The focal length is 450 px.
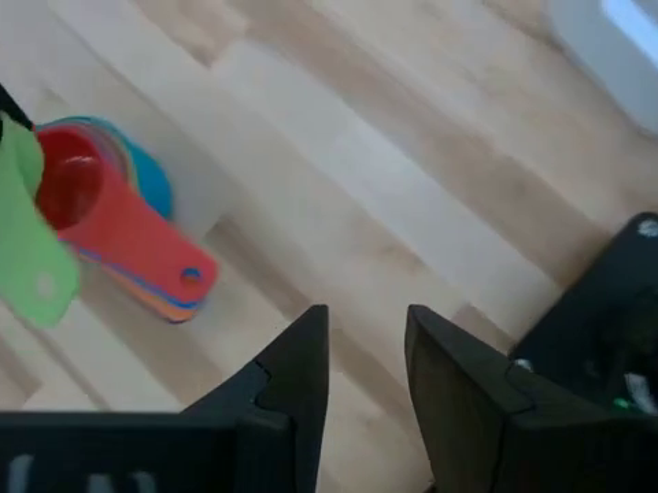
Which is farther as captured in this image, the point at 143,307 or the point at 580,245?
the point at 143,307

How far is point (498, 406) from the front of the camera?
0.061m

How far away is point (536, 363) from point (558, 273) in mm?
62

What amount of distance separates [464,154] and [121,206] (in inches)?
8.21

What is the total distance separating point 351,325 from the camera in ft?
0.937

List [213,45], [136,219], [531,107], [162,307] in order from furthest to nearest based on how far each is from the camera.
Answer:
[213,45] > [531,107] > [162,307] > [136,219]

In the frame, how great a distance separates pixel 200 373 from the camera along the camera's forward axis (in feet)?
0.964

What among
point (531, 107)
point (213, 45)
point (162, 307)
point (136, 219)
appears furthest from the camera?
point (213, 45)

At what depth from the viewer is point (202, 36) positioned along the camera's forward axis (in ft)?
1.042

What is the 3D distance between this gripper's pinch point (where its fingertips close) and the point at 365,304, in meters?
0.178

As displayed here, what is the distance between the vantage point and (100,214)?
23.2 centimetres

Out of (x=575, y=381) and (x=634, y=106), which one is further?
(x=634, y=106)

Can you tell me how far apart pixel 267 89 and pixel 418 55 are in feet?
0.343

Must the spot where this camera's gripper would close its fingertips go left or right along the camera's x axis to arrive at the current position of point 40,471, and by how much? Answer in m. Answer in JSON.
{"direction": "left", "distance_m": 0.033}

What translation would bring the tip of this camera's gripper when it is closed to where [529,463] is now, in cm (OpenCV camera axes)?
(1.4, 0.7, -5.6)

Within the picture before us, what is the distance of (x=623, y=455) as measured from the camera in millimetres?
39

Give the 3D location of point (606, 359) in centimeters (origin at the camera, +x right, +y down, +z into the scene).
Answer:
(14.2, 5.8, 22.7)

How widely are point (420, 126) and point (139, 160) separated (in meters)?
0.179

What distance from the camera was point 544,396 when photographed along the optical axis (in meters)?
0.063

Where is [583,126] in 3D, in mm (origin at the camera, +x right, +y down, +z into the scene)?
(161, -76, 283)

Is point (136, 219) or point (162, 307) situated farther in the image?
point (162, 307)

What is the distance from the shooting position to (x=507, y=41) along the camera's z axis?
11.56 inches

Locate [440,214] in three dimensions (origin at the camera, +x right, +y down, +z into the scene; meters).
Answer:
(0.072, -0.021, 0.287)

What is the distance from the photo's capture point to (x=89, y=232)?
230 millimetres

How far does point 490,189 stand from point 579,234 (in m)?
0.060

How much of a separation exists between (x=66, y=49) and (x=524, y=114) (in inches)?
13.00

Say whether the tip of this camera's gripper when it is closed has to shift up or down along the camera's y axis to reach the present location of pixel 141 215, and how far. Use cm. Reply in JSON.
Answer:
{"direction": "up", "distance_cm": 3.6}
